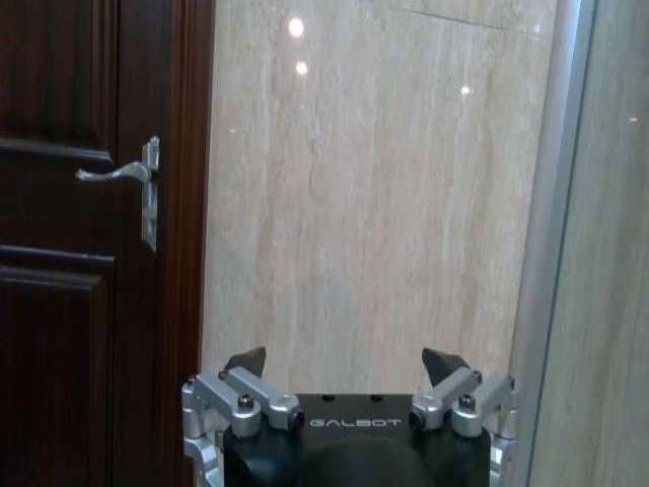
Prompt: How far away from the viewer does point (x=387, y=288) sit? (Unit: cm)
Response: 51.5 centimetres.

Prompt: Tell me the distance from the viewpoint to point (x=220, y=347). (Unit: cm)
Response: 50.8 centimetres.

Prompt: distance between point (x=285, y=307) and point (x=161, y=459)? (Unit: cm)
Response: 26.1 centimetres.

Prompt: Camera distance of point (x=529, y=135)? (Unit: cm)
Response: 50.5 centimetres.

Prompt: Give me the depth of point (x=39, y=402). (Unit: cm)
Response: 60.1 centimetres.

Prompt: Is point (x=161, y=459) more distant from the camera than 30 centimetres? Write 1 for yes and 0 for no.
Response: 1

